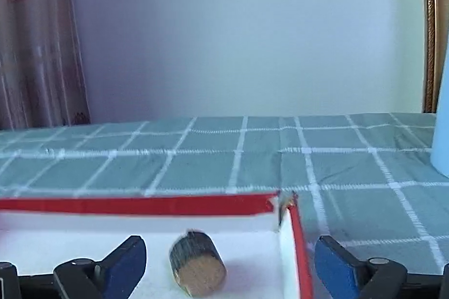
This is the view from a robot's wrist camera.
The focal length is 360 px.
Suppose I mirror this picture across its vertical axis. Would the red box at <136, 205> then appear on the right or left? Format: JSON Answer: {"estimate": "right"}
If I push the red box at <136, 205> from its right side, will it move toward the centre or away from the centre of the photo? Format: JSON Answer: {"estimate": "away from the centre"}
